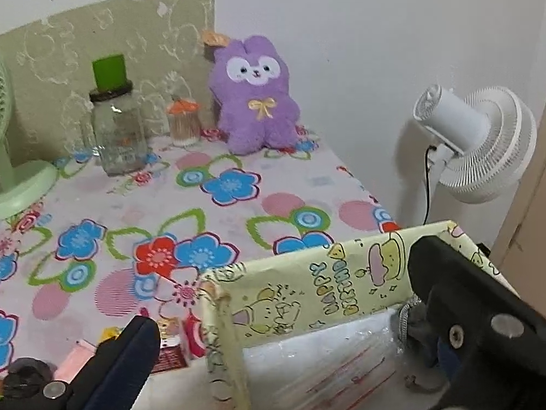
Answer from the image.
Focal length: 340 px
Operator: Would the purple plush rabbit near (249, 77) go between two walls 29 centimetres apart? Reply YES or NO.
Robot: YES
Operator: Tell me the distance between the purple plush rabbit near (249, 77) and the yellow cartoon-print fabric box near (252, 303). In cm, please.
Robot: 41.0 centimetres
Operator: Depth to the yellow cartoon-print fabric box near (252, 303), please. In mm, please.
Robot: 219 millimetres
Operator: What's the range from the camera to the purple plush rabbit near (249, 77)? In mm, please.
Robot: 505 millimetres
